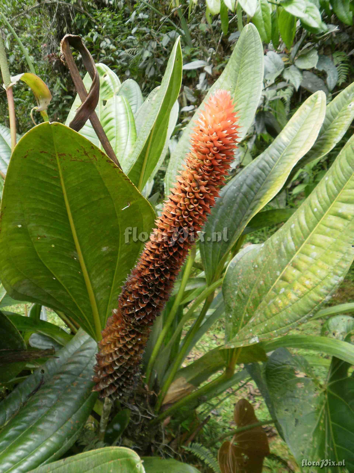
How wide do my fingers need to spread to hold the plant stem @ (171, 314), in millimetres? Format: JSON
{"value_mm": 9}
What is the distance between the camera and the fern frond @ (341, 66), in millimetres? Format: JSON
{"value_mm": 1488}
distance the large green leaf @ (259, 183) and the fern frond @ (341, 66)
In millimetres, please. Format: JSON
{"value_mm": 1048}
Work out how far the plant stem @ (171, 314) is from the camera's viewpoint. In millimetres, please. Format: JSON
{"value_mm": 673}
